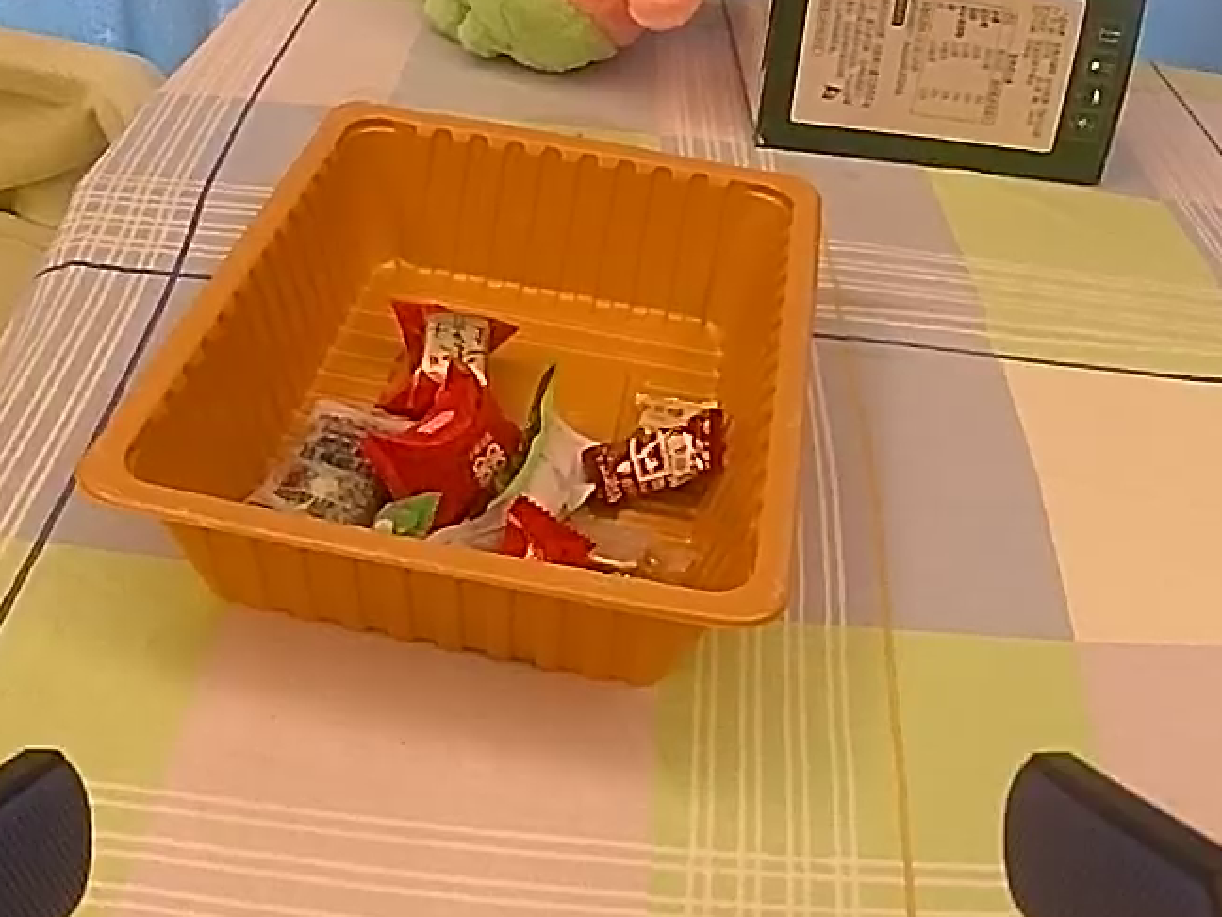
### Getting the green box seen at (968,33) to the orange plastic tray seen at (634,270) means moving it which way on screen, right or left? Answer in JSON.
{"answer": "left"}

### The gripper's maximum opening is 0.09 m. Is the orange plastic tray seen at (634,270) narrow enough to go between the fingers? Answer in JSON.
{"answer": false}

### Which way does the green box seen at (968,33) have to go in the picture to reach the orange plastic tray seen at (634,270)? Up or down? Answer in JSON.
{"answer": "down"}

